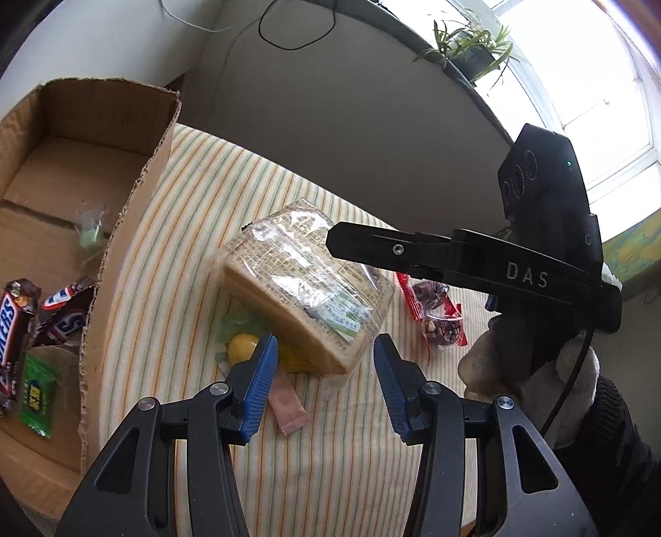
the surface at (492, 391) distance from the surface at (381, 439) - 11.3 centimeters.
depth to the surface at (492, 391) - 11.5 centimeters.
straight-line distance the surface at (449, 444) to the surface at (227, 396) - 6.8 centimeters.
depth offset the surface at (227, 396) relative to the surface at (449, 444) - 2.2 centimeters.
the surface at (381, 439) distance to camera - 18.3 centimeters.
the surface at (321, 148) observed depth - 59.5 centimeters.
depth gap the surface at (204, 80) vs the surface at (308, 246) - 25.6 centimeters.
